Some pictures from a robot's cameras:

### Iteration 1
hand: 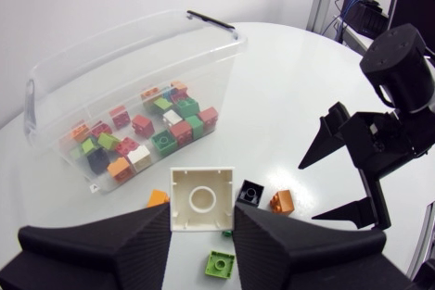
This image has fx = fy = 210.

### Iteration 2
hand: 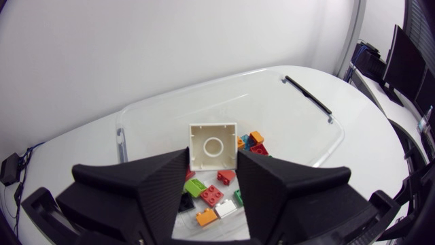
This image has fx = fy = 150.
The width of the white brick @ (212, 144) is 1.2 in.
